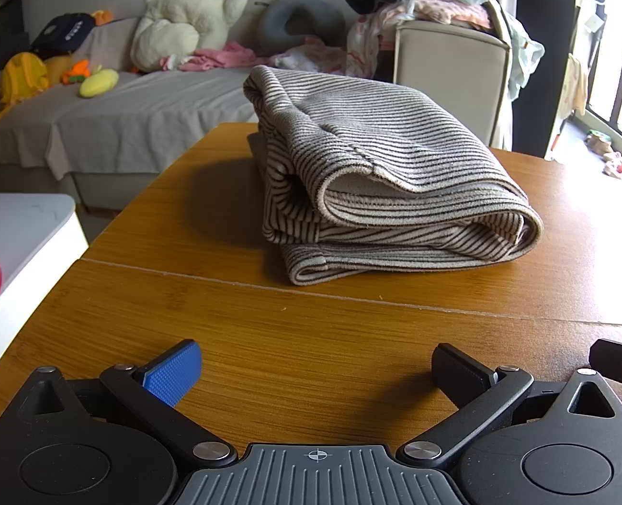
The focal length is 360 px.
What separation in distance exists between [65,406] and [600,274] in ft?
0.984

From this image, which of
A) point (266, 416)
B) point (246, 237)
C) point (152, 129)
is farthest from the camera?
point (152, 129)

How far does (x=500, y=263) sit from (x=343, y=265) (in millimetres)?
105

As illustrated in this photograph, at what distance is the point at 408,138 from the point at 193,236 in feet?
0.486

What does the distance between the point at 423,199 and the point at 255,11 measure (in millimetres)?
1275

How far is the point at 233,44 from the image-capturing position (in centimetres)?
112.7

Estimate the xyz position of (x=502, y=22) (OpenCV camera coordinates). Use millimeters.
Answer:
(427, -523, 601)

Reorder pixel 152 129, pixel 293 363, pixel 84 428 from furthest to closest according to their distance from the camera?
pixel 152 129
pixel 293 363
pixel 84 428

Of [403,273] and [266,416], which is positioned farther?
[403,273]

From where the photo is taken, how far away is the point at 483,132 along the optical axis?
683 mm

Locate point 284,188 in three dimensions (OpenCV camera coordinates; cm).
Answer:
(-1.3, -3.1, 17.2)

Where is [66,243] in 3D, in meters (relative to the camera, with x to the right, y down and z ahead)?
(-0.377, -0.016, 0.462)

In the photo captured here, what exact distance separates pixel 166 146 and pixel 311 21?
672mm

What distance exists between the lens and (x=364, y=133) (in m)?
0.184

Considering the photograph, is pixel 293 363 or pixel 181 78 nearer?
pixel 293 363

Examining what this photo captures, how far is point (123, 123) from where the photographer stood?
87.4cm

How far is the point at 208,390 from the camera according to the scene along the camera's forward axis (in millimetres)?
141

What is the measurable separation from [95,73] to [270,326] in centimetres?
140.7

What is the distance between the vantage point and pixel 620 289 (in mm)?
185

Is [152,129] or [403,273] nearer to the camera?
[403,273]

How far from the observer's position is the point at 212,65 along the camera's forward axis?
1.064 meters

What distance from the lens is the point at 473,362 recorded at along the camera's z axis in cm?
10.7

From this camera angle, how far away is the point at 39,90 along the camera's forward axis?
47.74 inches
